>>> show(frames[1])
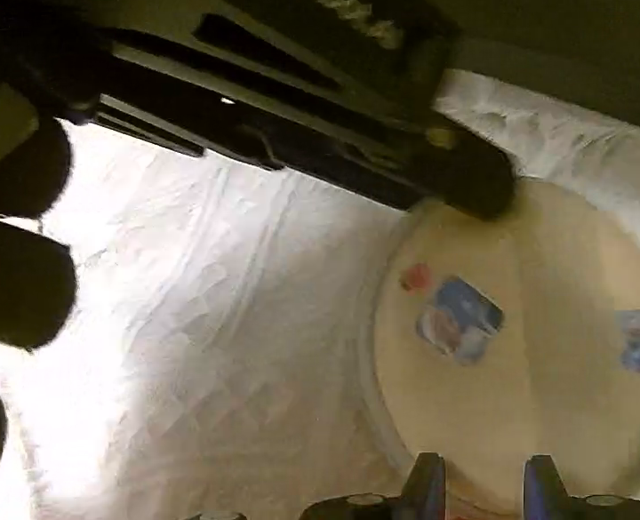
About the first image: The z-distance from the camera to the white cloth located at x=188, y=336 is 23.7 centimetres.
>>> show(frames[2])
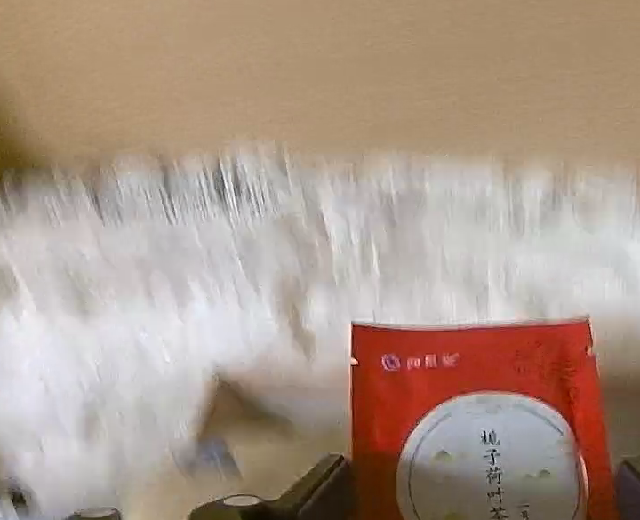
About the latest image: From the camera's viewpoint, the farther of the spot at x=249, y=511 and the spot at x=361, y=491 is the spot at x=361, y=491.
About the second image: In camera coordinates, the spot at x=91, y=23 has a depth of 28.0 centimetres.
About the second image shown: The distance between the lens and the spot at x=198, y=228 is 28.9 centimetres.
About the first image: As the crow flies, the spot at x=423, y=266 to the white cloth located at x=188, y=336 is 10.7 centimetres.
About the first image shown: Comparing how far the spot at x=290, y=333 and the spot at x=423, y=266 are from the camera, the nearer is the spot at x=423, y=266.
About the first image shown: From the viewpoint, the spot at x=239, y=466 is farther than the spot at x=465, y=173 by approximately 5.3 centimetres.
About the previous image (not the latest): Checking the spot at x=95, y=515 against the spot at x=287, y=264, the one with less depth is the spot at x=95, y=515.
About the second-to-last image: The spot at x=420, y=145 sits 13.4 centimetres from the camera.
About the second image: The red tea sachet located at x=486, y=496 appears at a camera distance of 11.2 centimetres.
